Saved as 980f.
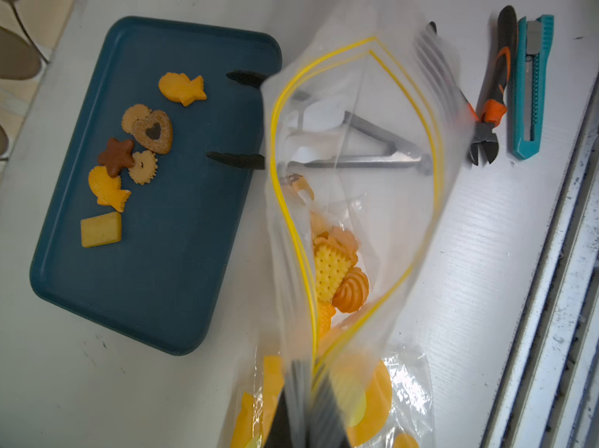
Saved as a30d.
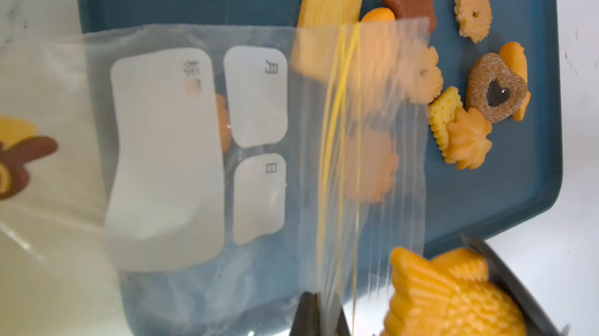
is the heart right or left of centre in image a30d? right
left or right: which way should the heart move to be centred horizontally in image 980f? right
